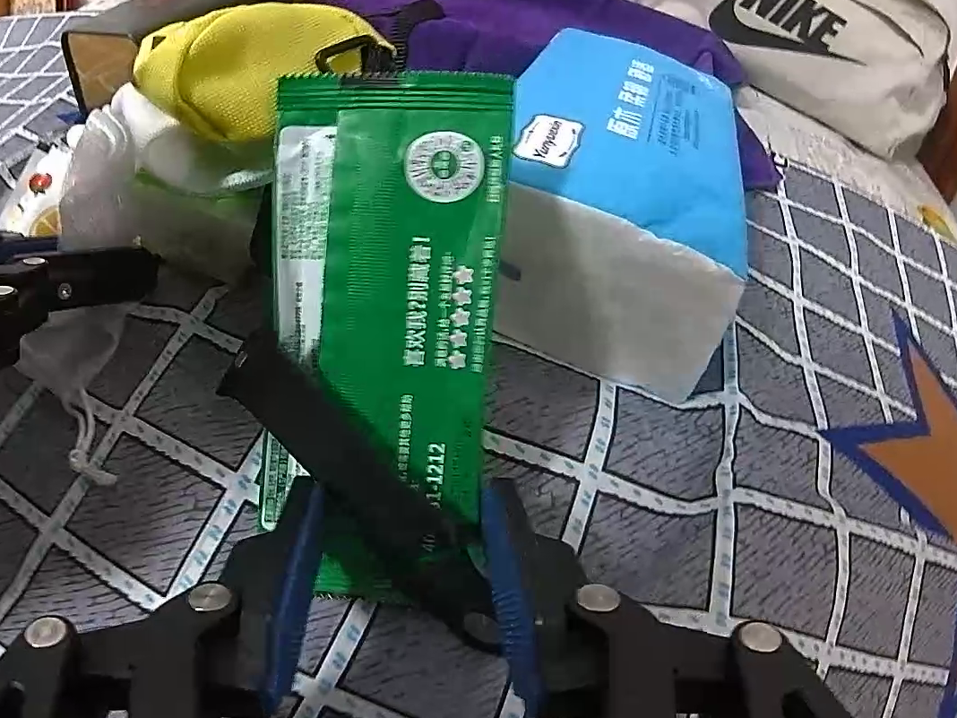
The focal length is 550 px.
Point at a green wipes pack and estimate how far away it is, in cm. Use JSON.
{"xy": [389, 185], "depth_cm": 10.2}
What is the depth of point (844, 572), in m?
0.107
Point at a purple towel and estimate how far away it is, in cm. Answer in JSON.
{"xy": [504, 12], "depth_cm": 37.6}
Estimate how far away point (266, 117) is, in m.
0.120
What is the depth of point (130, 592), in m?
0.119
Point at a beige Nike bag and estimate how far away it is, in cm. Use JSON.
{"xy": [822, 31], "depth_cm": 29.2}
